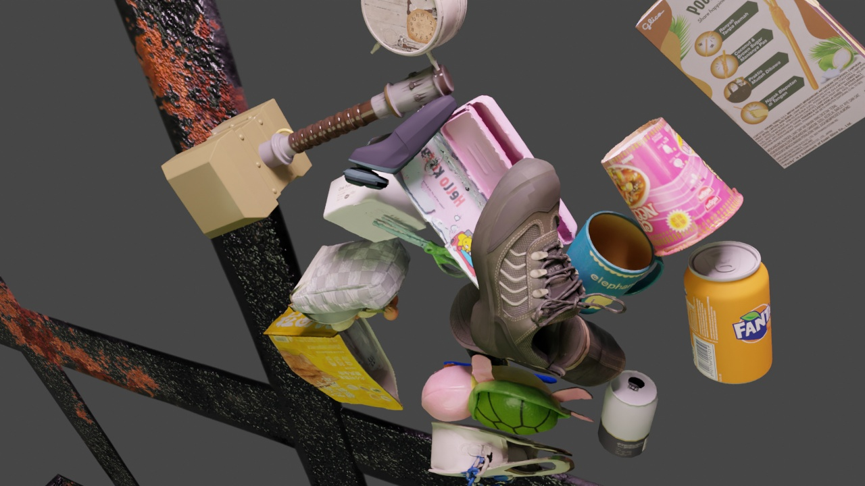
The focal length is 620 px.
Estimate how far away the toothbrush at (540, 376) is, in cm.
92.5
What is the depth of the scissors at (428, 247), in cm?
79.1
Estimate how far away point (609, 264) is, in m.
0.658
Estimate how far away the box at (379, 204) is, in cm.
77.9
